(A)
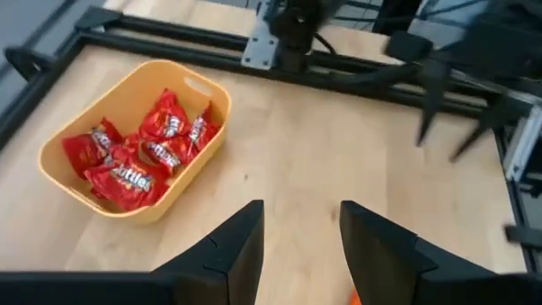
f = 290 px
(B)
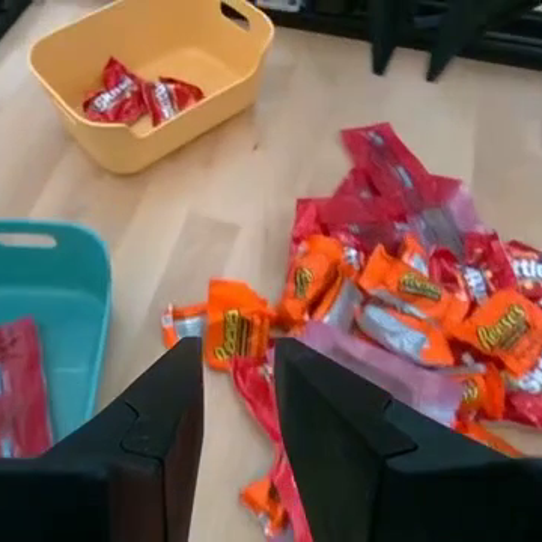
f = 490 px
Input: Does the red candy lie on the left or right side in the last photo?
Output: left
